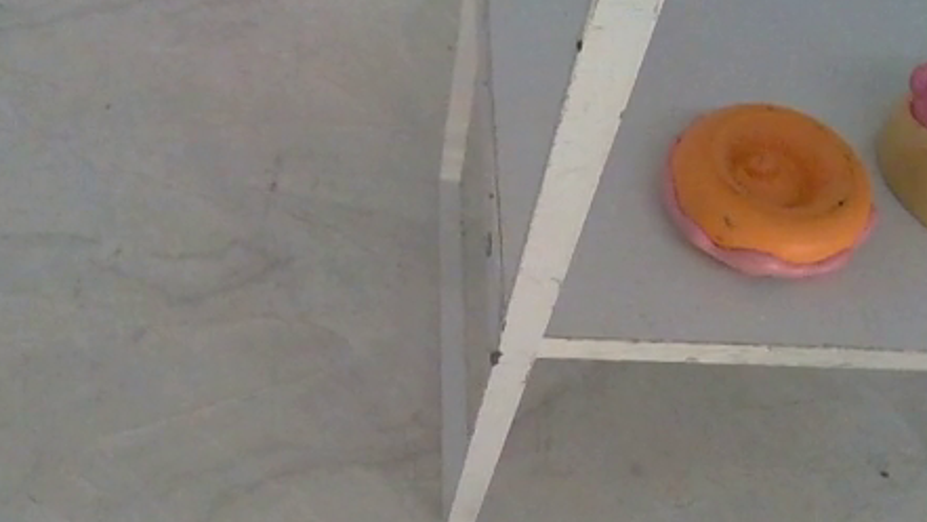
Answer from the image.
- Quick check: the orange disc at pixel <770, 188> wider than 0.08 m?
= no
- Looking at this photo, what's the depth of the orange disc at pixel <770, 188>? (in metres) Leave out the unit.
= 0.235
